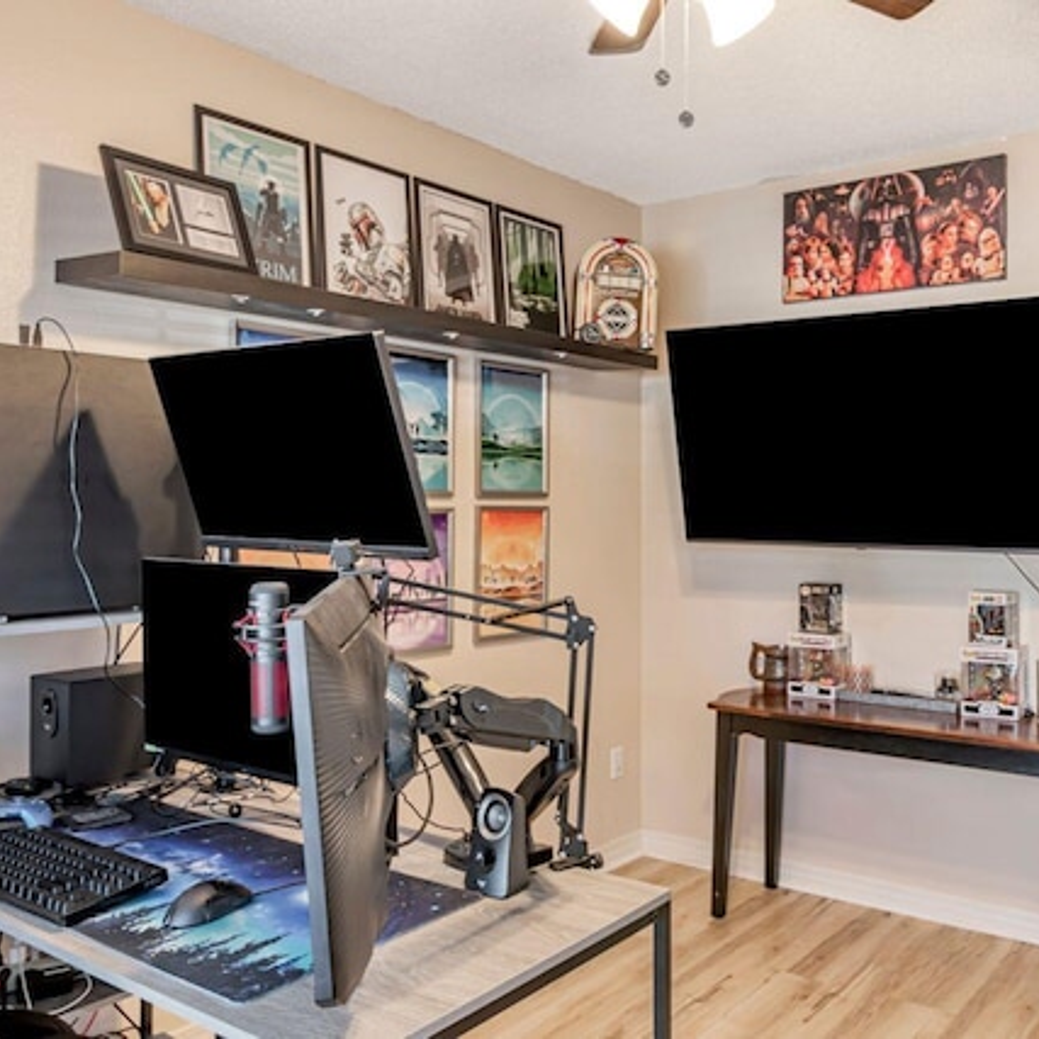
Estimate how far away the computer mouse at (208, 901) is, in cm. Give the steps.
Edges: (163, 927), (251, 891)
Actual size parallel to the image plane ≈ 14.4 cm
Size in the image = √((251 − 163)² + (927 − 891)²) = 95 px
Focal length ≈ 1060 px
Distance from the camera = focal length × actual size ÷ size in the image = 1060 × 14.4 ÷ 95 = 160.7 cm
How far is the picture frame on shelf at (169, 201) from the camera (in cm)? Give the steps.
Edges: (100, 146), (256, 272)
Actual size parallel to the image plane ≈ 45.7 cm
Size in the image = √((256 − 100)² + (272 − 146)²) = 201 px
Distance from the camera = focal length × actual size ÷ size in the image = 1060 × 45.7 ÷ 201 = 241.0 cm
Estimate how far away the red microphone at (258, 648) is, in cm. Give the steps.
Edges: (261, 581), (263, 735)
Actual size parallel to the image plane ≈ 20.7 cm
Size in the image = √((263 − 261)² + (735 − 581)²) = 154 px
Distance from the camera = focal length × actual size ÷ size in the image = 1060 × 20.7 ÷ 154 = 142.5 cm
